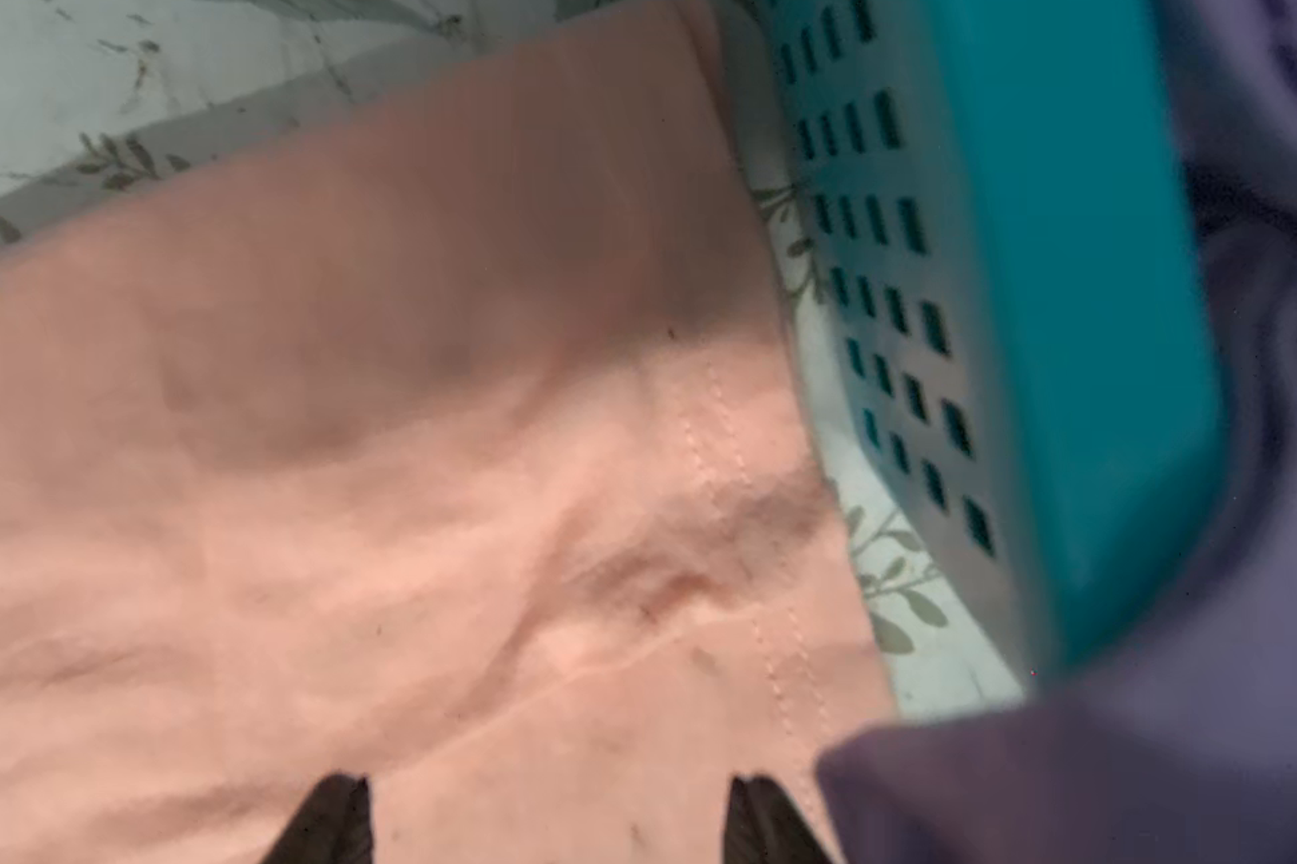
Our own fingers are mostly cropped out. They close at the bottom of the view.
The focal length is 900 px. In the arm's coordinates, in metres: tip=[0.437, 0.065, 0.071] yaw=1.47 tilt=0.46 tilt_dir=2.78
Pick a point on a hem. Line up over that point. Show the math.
Hem: pixel (748, 442)
Going straight down, the gripper lands at: (501, 623)
Error right in the picture ≈ 0.043 m
Error up in the picture ≈ 0.028 m
Picture right, in the arm's axes = (cos(yaw), sin(yaw)) = (cos(1.47), sin(1.47)) = (0.101, 0.995)
Picture up, in the arm's axes = (-sin(yaw), cos(yaw)) = (-0.995, 0.101)
Move = error right * picture right + error up * picture up = 0.043 * (0.101, 0.995) + 0.028 * (-0.995, 0.101) = (-0.024, 0.046) m
Goal = tip + move = (0.437, 0.065) + (-0.024, 0.046) = (0.413, 0.111) m
Length of the move = sqrt((-0.024)^2 + 0.046^2) = 0.052 m
Lined up already (within 0.02 m)? 0.052 >= 0.02, so no
